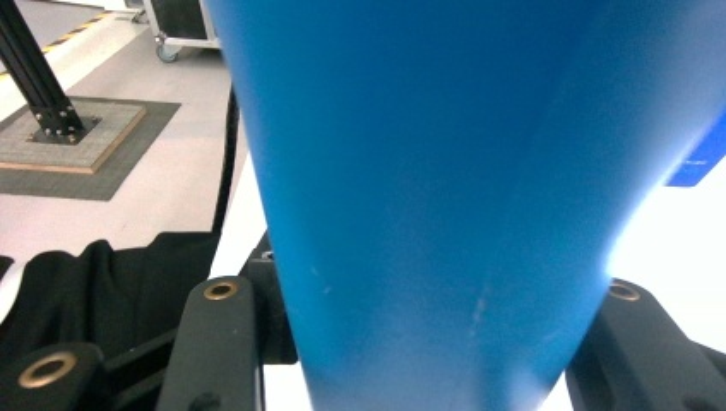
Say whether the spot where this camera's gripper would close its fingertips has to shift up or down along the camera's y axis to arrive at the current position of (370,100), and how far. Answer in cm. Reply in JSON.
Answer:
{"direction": "up", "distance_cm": 1.9}

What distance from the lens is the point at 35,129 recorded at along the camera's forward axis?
4.179ft

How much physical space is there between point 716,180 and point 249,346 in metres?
0.412

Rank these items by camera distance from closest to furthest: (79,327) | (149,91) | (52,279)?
(79,327) < (52,279) < (149,91)

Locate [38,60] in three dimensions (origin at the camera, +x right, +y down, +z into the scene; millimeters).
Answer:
(-995, -449, 1138)

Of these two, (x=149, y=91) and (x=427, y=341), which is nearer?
(x=427, y=341)

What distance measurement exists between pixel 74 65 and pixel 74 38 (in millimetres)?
329

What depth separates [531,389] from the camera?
0.235ft

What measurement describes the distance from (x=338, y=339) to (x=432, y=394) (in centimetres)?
2.2

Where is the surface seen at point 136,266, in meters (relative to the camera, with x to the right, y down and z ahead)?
(-0.203, 0.054, 0.333)

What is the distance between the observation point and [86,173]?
1151 mm

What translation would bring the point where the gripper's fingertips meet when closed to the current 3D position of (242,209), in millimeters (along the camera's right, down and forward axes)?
(-92, -6, 146)

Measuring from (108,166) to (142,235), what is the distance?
0.358 m

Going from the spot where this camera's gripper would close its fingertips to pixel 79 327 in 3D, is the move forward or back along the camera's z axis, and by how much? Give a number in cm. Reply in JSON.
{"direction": "forward", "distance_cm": 16.9}

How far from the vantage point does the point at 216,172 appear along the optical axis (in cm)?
118.6

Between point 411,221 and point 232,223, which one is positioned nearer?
point 411,221

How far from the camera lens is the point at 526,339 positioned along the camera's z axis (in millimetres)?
61

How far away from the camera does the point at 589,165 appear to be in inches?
1.64

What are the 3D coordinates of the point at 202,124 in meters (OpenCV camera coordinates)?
(-0.588, -0.305, 1.373)

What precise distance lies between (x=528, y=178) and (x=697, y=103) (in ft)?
0.064

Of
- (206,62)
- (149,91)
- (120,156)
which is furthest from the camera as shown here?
(206,62)

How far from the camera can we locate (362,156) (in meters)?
0.042

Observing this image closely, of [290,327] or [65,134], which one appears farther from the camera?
[65,134]

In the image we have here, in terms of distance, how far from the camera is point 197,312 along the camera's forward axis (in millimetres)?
69

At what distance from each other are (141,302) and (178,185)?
0.912 metres

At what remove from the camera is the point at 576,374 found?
74mm

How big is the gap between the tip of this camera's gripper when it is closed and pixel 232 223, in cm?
16.6
